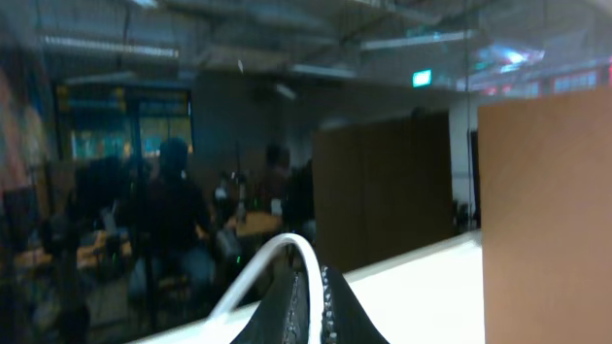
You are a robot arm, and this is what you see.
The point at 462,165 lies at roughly 98.7 centimetres from the camera.
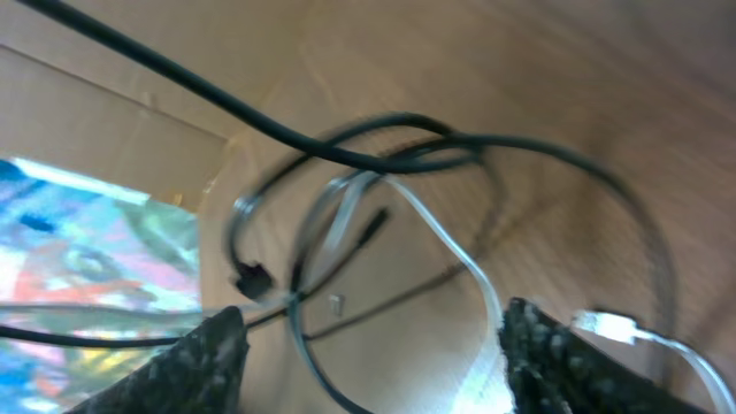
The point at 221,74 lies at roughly 72.3 centimetres from the camera.
